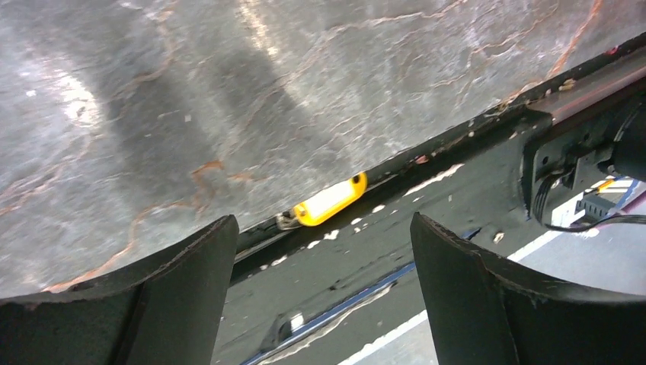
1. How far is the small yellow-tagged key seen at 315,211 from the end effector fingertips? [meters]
0.037
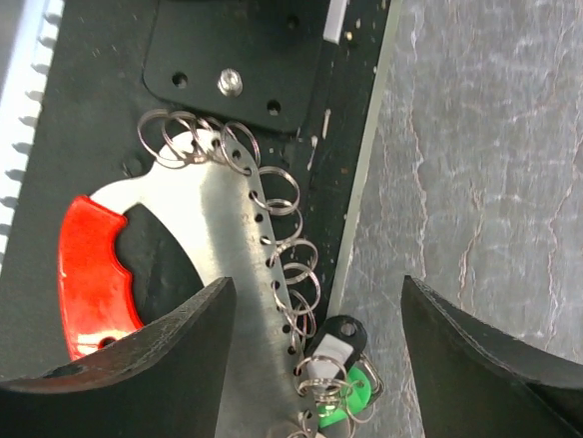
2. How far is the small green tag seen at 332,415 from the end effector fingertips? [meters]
0.081
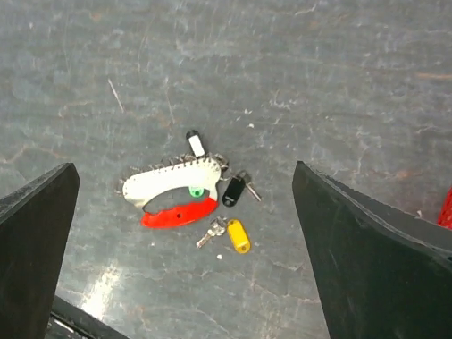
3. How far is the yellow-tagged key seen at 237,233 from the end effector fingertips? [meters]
0.430
